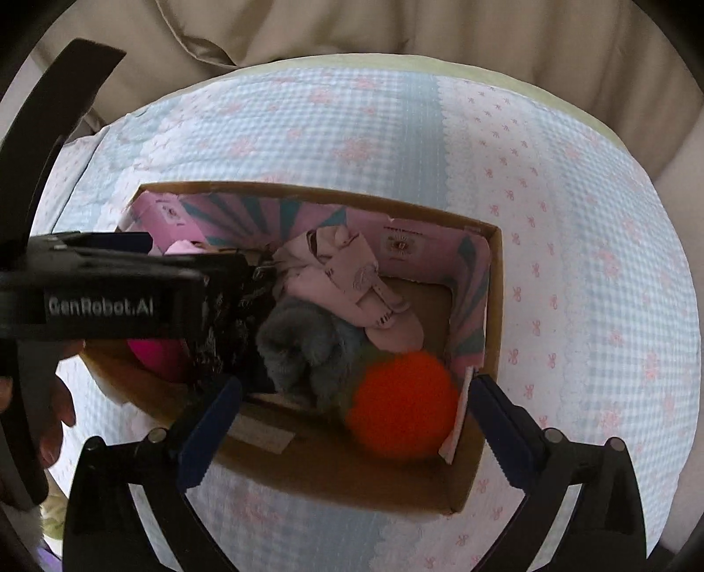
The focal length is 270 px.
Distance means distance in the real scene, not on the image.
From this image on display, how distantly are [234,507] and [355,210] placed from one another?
27.6 cm

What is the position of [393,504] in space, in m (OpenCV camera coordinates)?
(0.020, 0.100, 0.103)

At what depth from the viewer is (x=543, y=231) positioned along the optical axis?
239 millimetres

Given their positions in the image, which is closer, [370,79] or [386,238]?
[386,238]

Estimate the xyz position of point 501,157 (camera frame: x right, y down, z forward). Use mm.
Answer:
(194, -184, 276)

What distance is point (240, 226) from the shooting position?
8.43 inches

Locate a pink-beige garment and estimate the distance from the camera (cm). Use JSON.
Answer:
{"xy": [352, 281], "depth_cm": 15.2}

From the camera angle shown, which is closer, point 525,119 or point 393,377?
point 393,377

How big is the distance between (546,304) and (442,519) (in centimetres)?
22.1

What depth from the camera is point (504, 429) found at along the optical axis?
7.3 cm

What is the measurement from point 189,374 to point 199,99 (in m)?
0.58

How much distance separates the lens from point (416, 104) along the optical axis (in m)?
0.32

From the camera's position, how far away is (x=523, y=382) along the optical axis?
0.20 m

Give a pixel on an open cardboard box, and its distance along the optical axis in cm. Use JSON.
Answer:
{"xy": [307, 479], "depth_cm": 11.4}

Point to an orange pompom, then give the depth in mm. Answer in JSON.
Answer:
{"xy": [403, 404], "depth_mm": 140}

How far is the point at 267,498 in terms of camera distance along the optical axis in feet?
0.60

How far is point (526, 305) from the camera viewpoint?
0.711 ft

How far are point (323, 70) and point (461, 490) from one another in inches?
24.08

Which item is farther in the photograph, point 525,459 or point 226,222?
point 226,222

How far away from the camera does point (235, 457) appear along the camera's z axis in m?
0.12
